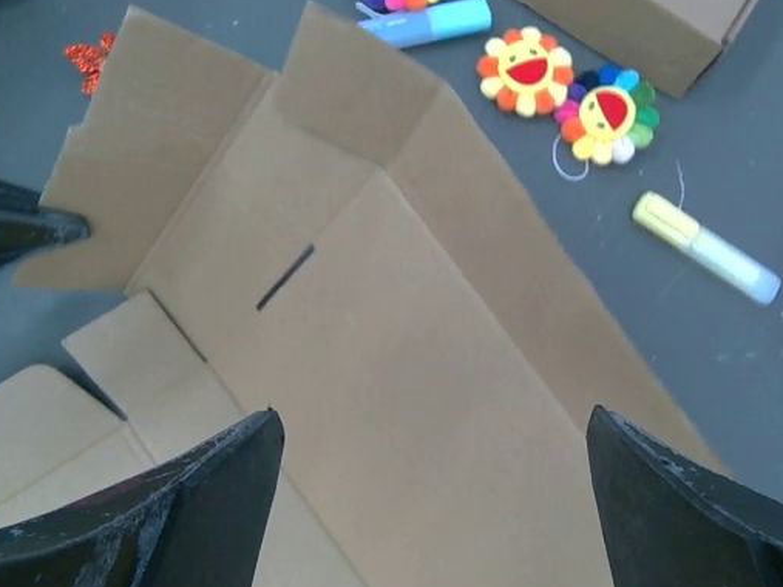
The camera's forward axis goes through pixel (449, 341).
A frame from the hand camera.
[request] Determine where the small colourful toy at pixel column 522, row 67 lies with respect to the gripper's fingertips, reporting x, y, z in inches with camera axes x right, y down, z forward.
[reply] 2.2, -8.4, 10.8
